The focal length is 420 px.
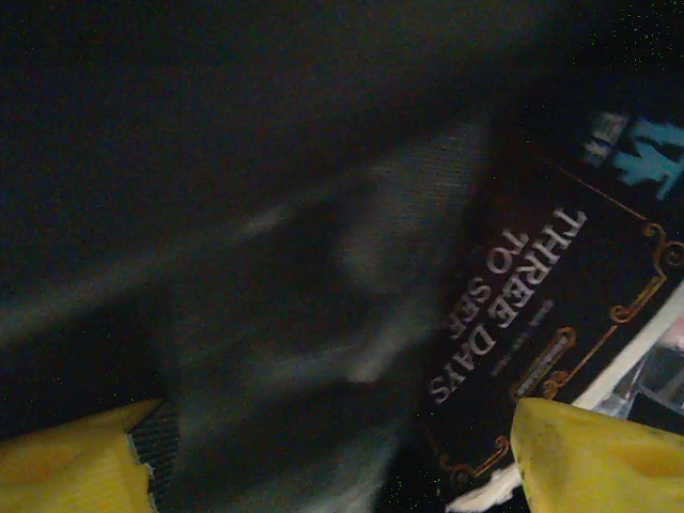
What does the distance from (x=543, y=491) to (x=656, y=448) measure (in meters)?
0.022

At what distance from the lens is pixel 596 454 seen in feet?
0.217

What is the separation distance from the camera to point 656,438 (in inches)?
2.79

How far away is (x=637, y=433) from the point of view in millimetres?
73

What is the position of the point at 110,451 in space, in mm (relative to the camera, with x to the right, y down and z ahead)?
(-38, 32, 69)

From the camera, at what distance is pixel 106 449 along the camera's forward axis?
0.068 metres

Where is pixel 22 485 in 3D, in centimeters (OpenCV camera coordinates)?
(-4.6, 3.2, 6.0)

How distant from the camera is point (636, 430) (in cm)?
7.4

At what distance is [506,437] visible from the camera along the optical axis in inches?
5.08

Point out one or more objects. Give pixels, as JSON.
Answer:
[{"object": "dark book", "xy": [534, 309]}]

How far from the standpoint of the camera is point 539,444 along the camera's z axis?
0.082 meters

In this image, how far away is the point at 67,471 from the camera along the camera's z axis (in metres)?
0.062
